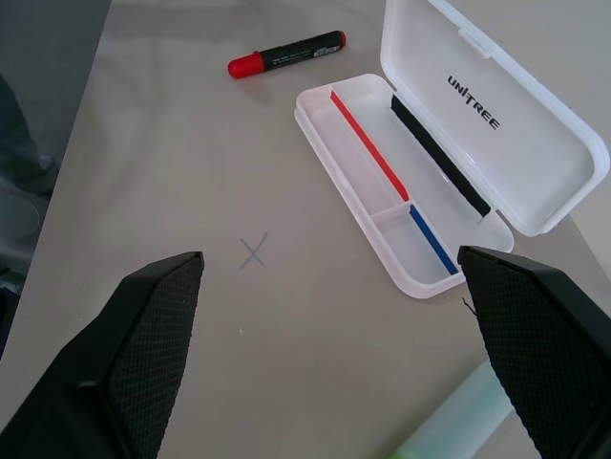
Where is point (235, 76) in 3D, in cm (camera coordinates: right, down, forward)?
(-6.0, -14.0, 34.8)

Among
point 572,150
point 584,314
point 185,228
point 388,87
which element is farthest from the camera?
point 388,87

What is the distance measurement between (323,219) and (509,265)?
0.631 ft

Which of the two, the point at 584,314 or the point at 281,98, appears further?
the point at 281,98

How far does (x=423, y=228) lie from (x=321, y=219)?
0.071 meters

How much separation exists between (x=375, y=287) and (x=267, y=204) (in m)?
0.098

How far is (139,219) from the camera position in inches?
10.70

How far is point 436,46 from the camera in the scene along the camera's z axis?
0.273 metres

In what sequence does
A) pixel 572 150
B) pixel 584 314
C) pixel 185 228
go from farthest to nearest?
pixel 185 228, pixel 572 150, pixel 584 314

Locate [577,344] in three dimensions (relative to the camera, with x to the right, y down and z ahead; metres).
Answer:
(0.045, 0.019, 0.061)

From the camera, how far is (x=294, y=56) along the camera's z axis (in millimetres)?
354

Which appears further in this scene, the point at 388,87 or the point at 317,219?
the point at 388,87

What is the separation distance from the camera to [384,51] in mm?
329

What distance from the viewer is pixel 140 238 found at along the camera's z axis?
0.264 m

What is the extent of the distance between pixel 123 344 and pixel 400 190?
24.7 centimetres

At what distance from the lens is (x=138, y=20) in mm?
401

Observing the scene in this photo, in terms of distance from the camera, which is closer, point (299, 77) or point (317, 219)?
point (317, 219)

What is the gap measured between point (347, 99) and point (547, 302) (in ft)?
0.973

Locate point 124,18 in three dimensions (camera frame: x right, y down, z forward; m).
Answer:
(-0.189, -0.226, 0.402)

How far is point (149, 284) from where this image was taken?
0.073 metres

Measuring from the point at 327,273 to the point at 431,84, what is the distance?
0.574ft

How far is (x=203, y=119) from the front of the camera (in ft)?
1.062

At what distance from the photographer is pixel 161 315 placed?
0.241 feet
